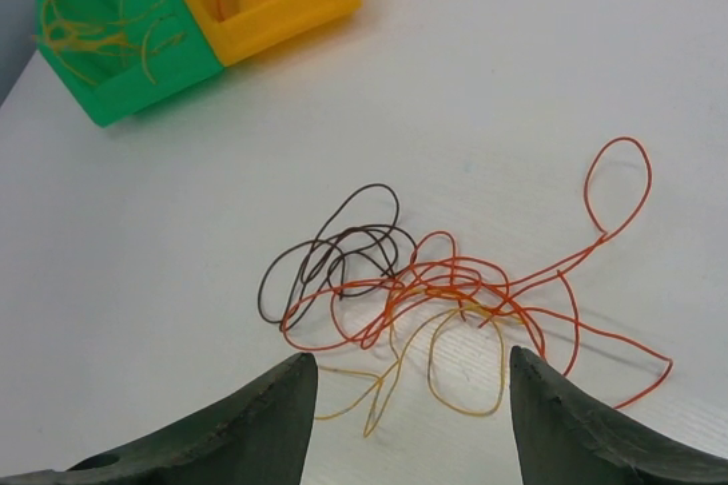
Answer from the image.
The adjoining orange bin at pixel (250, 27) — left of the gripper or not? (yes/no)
yes
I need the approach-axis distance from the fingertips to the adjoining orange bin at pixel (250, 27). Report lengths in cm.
32.8 cm
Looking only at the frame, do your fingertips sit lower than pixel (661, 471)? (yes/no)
no
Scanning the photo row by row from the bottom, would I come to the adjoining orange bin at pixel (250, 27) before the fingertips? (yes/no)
no
